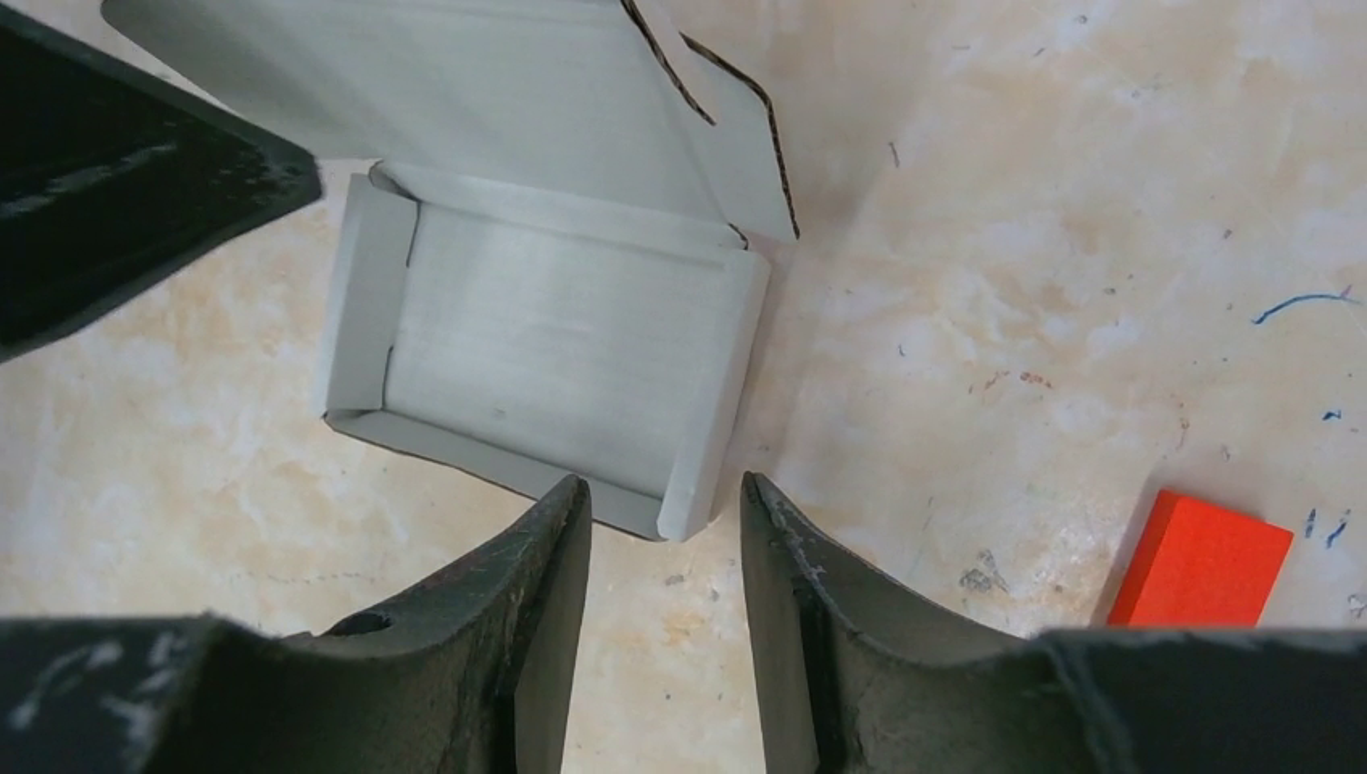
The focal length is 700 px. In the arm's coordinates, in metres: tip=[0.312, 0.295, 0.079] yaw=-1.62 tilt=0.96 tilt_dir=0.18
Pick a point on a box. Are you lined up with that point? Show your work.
Box: pixel (548, 299)
Going straight down, the gripper lands at: (704, 477)
Offset right in the image ≈ -0.059 m
Offset up in the image ≈ 0.054 m
Image right, in the arm's axes = (cos(yaw), sin(yaw)) = (cos(-1.62), sin(-1.62)) = (-0.049, -0.999)
Image up, in the arm's axes = (-sin(yaw), cos(yaw)) = (0.999, -0.049)
Move = offset right · image right + offset up · image up = -0.059 · (-0.049, -0.999) + 0.054 · (0.999, -0.049) = (0.057, 0.056) m
Target = tip + move = (0.312, 0.295) + (0.057, 0.056) = (0.369, 0.351) m
Distance to move = √(0.057² + 0.056²) = 0.080 m
Lined up (within 0.02 m)? 0.080 ≥ 0.02, so no
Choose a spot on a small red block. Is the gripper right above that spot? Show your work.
Small red block: pixel (1208, 560)
Going straight down, the gripper lands at: (704, 477)
Offset right in the image ≈ 0.118 m
Offset up in the image ≈ -0.017 m
Image right, in the arm's axes = (cos(yaw), sin(yaw)) = (cos(-1.62), sin(-1.62)) = (-0.049, -0.999)
Image up, in the arm's axes = (-sin(yaw), cos(yaw)) = (0.999, -0.049)
Move = offset right · image right + offset up · image up = 0.118 · (-0.049, -0.999) + (-0.017) · (0.999, -0.049) = (-0.023, -0.117) m
Target = tip + move = (0.312, 0.295) + (-0.023, -0.117) = (0.289, 0.178) m
Distance to move = √((-0.023)² + (-0.117)²) = 0.119 m
Lined up (within 0.02 m)? 0.119 ≥ 0.02, so no
